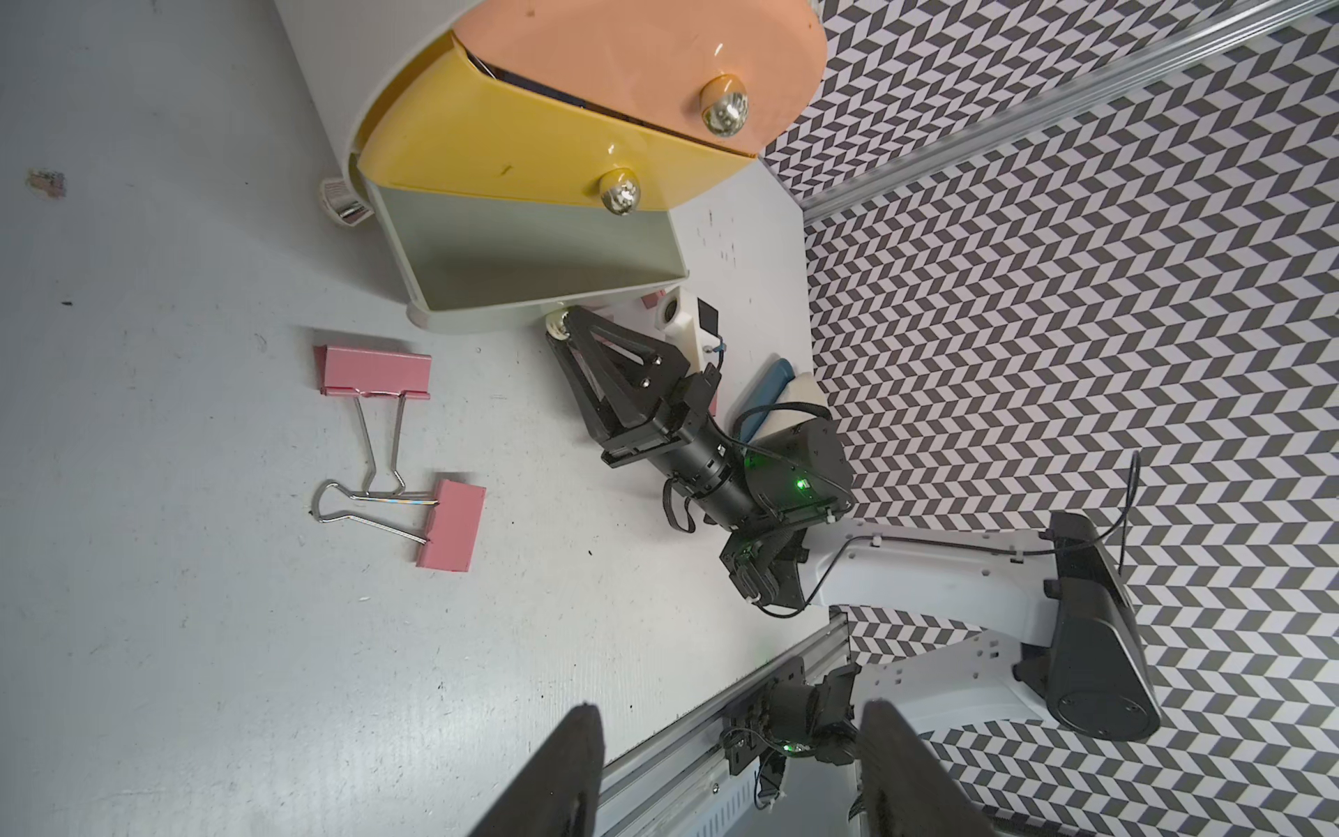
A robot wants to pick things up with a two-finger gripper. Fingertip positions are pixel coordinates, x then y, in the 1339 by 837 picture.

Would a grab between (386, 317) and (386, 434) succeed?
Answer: Yes

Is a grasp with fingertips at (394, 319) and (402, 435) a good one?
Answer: Yes

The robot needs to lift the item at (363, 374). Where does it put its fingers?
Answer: [[372, 334], [379, 418]]

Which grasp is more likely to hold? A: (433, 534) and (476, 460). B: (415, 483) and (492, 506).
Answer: B

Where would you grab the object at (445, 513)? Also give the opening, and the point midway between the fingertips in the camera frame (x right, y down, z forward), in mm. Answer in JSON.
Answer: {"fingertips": [[443, 588], [452, 465]], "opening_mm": 73, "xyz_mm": [-168, 48, 302]}

